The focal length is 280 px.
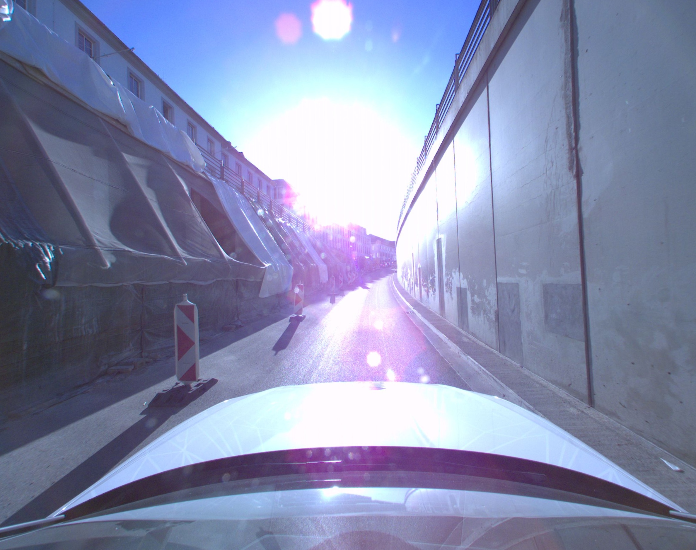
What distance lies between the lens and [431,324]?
25.8ft

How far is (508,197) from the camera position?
4.33 meters

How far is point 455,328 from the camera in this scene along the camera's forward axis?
7113 millimetres

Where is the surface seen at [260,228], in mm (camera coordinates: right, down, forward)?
(-4134, -2171, 13714)

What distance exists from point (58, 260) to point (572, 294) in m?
6.34

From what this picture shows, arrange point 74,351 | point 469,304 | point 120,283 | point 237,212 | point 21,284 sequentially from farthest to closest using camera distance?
1. point 237,212
2. point 469,304
3. point 120,283
4. point 74,351
5. point 21,284

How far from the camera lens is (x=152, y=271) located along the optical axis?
5585mm

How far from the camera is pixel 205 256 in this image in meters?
7.43

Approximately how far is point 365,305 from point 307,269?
5.84 meters

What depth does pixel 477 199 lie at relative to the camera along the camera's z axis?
559 cm

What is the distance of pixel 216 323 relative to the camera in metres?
7.81

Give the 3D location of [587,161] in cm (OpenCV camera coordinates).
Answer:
(242, -112, 276)

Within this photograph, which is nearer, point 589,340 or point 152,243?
point 589,340

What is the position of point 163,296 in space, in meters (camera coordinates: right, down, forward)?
(-3.70, 0.42, 5.89)

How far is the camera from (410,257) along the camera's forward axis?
51.8ft

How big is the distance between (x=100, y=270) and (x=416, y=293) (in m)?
12.1

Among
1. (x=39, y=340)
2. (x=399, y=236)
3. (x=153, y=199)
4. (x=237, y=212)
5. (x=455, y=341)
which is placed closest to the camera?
(x=39, y=340)

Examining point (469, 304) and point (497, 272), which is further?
point (469, 304)

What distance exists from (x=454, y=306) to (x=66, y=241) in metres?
7.66

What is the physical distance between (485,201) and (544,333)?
2634mm

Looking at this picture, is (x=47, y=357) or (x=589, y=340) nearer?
(x=589, y=340)

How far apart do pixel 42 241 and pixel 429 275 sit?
9.74 meters

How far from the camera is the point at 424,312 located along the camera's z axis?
32.2ft
